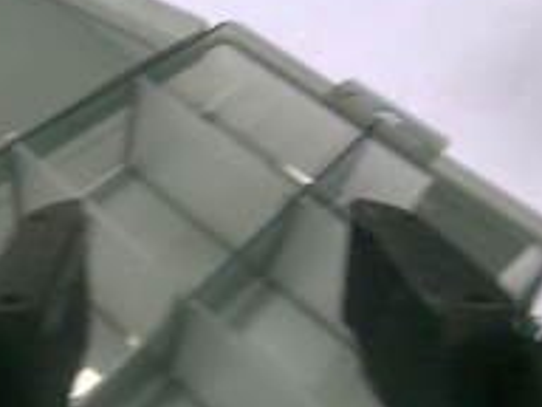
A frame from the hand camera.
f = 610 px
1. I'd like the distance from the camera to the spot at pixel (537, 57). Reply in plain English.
The camera sees the spot at pixel (537, 57) at a depth of 33.6 cm.
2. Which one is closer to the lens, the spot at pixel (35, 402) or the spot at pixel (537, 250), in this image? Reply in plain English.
In this photo, of the spot at pixel (35, 402) and the spot at pixel (537, 250), the one closer to the camera is the spot at pixel (35, 402).
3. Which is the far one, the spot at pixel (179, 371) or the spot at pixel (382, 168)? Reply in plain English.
Ranking the spot at pixel (179, 371) and the spot at pixel (382, 168) by depth, the farther comes out as the spot at pixel (382, 168).
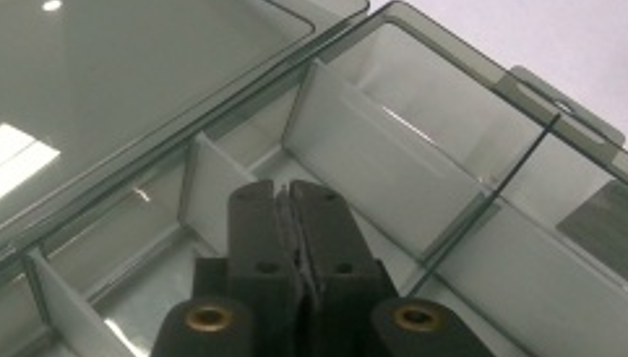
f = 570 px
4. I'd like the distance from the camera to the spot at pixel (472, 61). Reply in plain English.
The camera sees the spot at pixel (472, 61) at a depth of 19.4 cm.
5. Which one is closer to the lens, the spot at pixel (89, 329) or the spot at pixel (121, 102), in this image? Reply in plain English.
In this photo, of the spot at pixel (89, 329) and the spot at pixel (121, 102), the one closer to the camera is the spot at pixel (89, 329).
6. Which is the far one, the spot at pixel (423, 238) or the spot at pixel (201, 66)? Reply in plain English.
Ranking the spot at pixel (423, 238) and the spot at pixel (201, 66) by depth, the farther comes out as the spot at pixel (201, 66).
